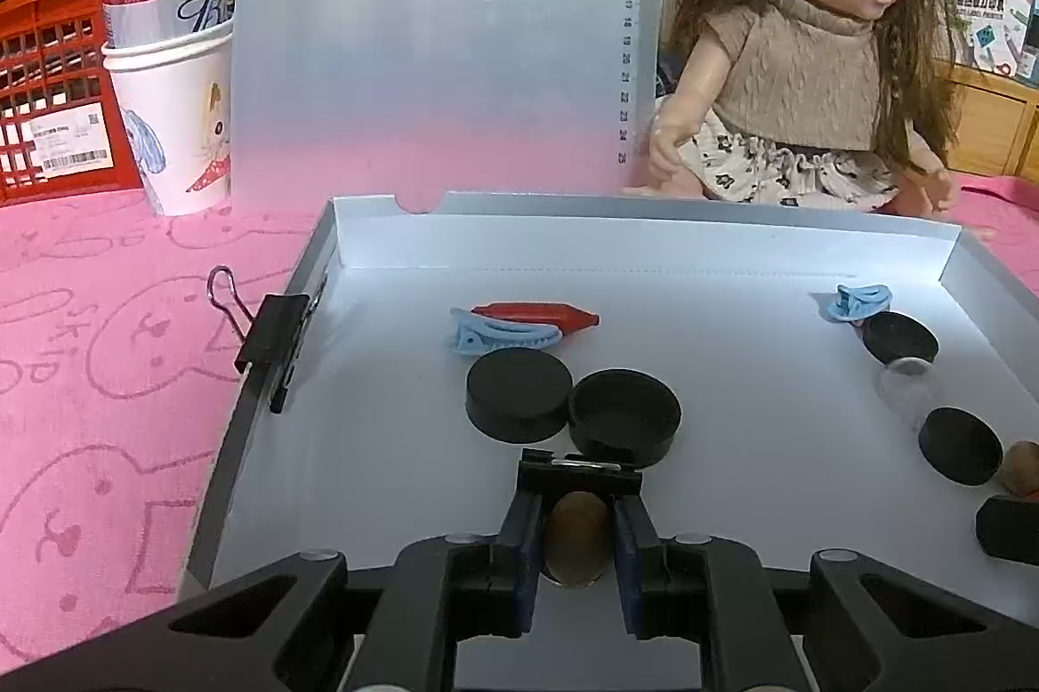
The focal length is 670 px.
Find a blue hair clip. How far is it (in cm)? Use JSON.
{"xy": [478, 333], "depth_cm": 22.3}
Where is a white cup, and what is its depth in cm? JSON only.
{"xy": [172, 88], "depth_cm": 26.3}
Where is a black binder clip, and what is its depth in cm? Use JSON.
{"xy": [270, 345], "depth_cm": 17.7}
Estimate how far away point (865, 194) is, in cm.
35.7
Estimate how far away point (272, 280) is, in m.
0.263
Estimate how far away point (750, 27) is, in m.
0.316
